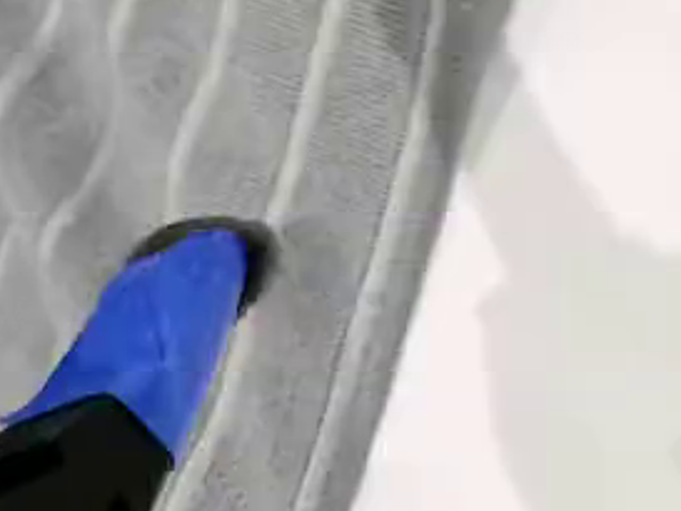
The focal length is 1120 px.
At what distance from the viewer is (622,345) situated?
0.19 meters

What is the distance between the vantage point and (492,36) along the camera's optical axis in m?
0.18

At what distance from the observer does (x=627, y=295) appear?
7.28 inches

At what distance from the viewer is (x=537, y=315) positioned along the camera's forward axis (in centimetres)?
19.5

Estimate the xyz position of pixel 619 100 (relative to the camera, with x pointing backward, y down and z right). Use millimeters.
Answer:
(-182, -25, 45)

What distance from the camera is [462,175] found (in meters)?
0.19

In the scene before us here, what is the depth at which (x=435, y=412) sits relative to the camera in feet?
0.68

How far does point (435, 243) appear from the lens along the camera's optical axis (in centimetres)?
19.6

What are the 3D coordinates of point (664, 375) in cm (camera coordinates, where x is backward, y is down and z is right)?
(-18.2, 1.9, 5.1)

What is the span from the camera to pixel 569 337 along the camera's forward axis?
0.19 meters

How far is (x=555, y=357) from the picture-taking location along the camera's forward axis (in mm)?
193
